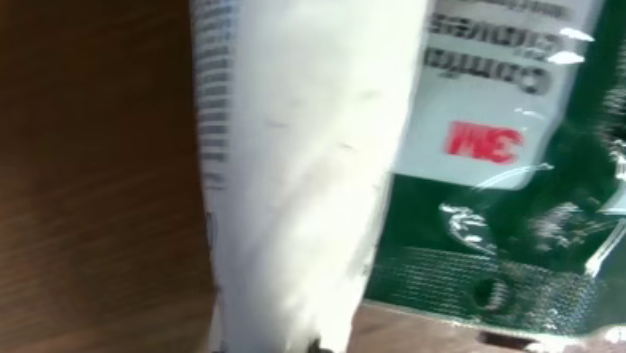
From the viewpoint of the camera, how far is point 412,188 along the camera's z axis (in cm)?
12.7

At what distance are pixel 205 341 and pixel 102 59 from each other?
0.086 metres

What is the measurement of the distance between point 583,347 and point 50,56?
184 millimetres

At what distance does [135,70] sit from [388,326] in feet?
0.346

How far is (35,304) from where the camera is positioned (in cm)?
14.0

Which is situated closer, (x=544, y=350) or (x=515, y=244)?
(x=515, y=244)

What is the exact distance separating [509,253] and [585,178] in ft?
0.080

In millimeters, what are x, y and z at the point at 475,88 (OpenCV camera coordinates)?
(35, -19, 118)

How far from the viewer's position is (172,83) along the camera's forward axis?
0.132m

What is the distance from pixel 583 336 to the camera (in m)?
0.142

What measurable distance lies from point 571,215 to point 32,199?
0.448ft

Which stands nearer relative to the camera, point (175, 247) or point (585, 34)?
point (585, 34)

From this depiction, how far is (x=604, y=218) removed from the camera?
0.127 metres

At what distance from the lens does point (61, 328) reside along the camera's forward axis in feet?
0.469

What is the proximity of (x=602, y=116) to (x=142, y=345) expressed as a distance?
13.4 centimetres

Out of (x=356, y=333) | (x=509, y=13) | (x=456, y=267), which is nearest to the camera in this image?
(x=509, y=13)

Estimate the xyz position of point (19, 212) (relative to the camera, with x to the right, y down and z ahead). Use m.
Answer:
(-0.080, 0.010, 0.133)

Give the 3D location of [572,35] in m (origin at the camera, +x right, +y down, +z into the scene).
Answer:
(0.054, -0.029, 0.114)

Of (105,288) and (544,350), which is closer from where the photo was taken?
(105,288)

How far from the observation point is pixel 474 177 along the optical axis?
125 millimetres

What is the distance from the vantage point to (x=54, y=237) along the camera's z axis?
0.136 m

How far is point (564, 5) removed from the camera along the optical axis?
0.368 ft

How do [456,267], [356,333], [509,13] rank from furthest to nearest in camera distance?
[356,333] → [456,267] → [509,13]
